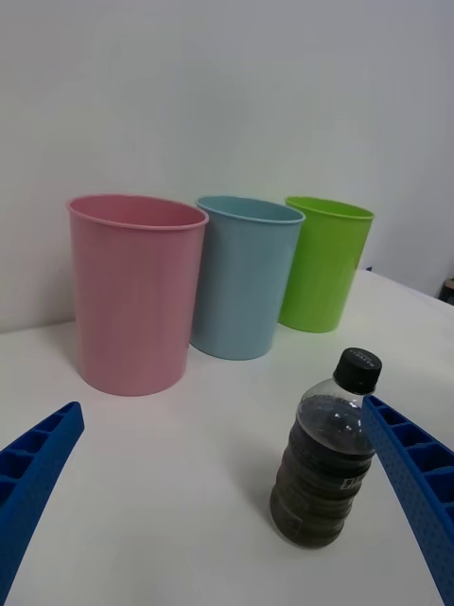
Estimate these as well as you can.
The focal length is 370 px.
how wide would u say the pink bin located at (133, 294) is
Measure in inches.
approximately 5.7 in
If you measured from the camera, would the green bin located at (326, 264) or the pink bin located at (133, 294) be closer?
the pink bin
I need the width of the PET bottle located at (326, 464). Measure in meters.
approximately 0.065 m
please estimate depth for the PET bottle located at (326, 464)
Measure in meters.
approximately 0.284 m
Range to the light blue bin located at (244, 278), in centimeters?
approximately 52.2 cm
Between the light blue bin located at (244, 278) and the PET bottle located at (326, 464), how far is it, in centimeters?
approximately 29.0 cm
